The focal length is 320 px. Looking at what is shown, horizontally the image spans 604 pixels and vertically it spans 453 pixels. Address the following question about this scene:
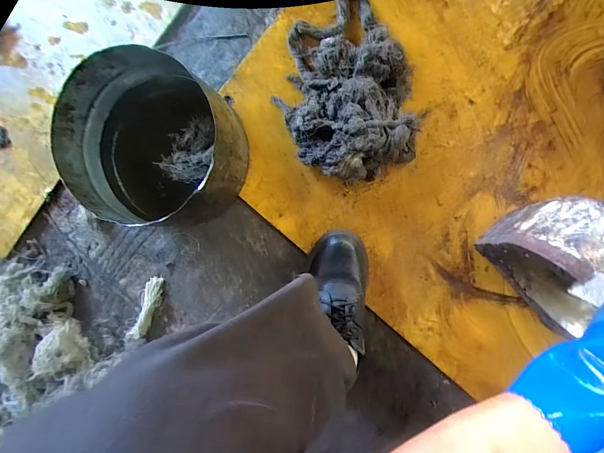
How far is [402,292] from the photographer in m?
0.561

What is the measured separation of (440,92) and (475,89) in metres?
0.058

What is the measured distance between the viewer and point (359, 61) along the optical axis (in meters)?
0.512

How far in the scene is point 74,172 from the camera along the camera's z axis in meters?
0.487

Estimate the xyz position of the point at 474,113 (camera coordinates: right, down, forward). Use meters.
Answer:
(0.292, -0.191, 0.540)

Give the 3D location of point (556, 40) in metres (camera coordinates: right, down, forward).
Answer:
(0.413, -0.301, 0.519)

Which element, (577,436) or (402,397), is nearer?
(577,436)

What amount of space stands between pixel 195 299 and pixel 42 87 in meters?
0.485

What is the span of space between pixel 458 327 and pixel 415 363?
0.328 feet

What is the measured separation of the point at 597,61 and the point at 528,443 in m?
0.609

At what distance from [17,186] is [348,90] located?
61.5 cm

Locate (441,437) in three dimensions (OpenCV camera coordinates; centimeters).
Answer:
(9.6, 14.5, 21.7)

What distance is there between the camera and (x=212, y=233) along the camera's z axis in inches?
23.08

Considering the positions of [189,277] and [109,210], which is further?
[189,277]

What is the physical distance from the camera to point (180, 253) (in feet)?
1.943

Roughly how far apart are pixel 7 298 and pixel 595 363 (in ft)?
2.510

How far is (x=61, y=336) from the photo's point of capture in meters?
0.542

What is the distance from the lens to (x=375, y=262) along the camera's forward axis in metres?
0.567

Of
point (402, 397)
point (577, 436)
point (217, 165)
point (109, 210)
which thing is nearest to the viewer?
point (577, 436)

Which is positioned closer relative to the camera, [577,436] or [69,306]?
[577,436]

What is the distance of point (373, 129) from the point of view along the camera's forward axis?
0.503 metres

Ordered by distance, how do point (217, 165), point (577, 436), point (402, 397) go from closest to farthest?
1. point (577, 436)
2. point (217, 165)
3. point (402, 397)

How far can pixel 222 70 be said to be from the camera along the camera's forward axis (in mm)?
576
